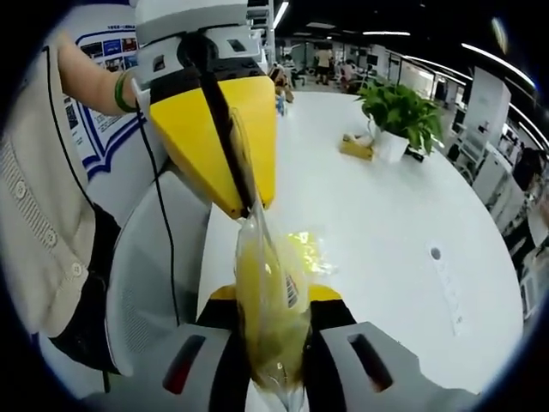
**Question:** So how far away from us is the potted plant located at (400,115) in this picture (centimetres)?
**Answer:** 44.8

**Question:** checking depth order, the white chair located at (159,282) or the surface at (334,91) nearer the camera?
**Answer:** white chair located at (159,282)

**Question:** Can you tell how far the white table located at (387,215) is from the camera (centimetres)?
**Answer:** 44.4

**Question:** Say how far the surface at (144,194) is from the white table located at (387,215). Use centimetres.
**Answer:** 61.6

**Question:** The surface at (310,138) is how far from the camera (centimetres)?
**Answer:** 75.5

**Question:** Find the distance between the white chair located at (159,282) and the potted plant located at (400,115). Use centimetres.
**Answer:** 81.1

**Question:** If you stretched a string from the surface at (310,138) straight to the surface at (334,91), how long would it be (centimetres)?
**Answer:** 469.3

